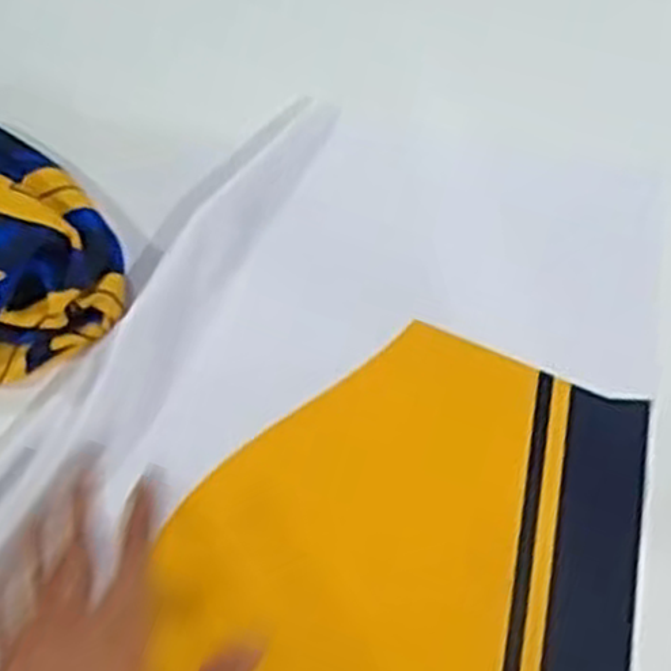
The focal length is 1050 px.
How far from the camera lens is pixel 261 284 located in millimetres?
617

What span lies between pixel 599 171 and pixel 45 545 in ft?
1.24

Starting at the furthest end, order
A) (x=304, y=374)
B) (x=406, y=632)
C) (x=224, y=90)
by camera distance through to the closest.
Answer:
(x=224, y=90), (x=304, y=374), (x=406, y=632)

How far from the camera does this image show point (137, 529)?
1.680 feet

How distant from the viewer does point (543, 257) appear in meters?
0.62

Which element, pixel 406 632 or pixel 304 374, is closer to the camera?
pixel 406 632

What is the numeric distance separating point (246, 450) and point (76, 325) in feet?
0.39

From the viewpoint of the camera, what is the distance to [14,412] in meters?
0.60

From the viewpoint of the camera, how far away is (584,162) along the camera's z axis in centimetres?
63.8

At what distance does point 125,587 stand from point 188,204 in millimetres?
241

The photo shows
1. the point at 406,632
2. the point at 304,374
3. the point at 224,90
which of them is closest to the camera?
the point at 406,632

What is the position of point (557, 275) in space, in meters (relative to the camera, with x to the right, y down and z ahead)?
(0.131, -0.037, 0.622)

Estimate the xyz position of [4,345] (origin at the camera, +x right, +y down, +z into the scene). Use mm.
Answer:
(-187, 5, 598)

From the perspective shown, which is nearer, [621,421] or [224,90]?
[621,421]

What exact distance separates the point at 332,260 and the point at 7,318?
190mm

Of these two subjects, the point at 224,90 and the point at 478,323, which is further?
the point at 224,90

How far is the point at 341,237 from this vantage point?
0.63 metres

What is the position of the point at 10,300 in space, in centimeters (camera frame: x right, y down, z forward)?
(-18.2, -2.0, 58.7)

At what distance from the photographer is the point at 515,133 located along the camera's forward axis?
651 mm

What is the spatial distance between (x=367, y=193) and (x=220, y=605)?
249mm

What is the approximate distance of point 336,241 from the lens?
63.0 centimetres

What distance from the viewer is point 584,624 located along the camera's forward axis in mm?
555

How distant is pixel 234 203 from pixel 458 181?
139mm
